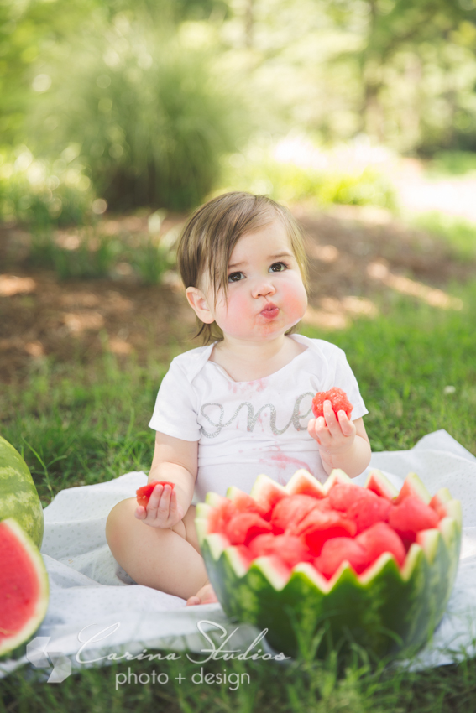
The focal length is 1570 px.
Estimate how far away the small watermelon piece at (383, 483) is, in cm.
154.8
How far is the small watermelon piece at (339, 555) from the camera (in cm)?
145.0
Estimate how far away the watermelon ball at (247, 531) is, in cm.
149.4
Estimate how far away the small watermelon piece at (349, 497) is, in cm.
149.6
